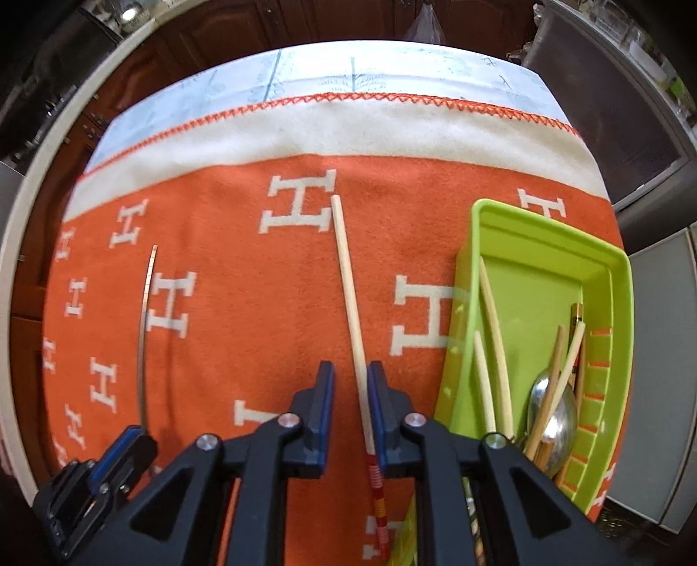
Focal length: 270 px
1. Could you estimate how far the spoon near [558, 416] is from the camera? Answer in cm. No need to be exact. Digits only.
11
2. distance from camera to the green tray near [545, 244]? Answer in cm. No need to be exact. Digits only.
12
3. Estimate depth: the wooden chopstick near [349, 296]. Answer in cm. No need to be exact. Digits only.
15
